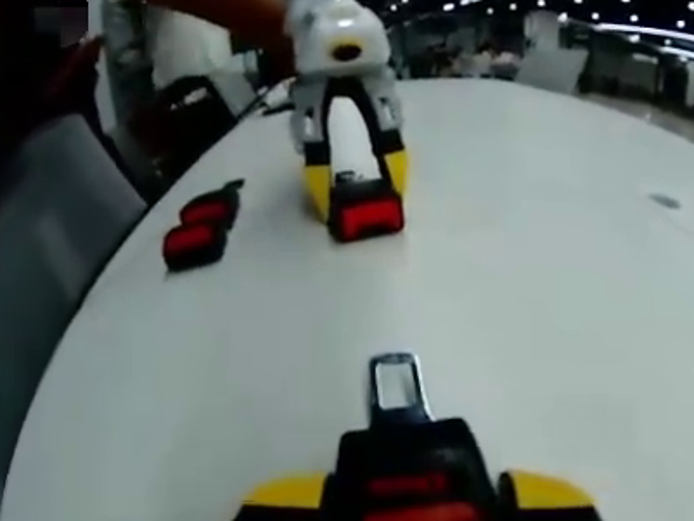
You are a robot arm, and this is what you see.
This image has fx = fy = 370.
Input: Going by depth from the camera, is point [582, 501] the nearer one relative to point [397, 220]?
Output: Yes.
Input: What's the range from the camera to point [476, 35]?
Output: 492.6cm.
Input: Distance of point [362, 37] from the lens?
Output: 24.6cm.
